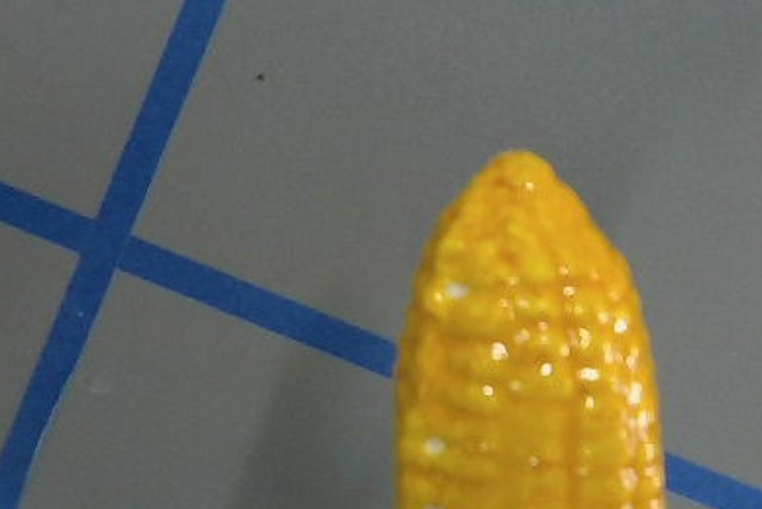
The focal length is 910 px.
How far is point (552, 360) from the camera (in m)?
0.13
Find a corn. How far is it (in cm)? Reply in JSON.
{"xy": [531, 458], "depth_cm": 12.3}
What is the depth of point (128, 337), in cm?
24.5
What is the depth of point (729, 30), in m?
0.24
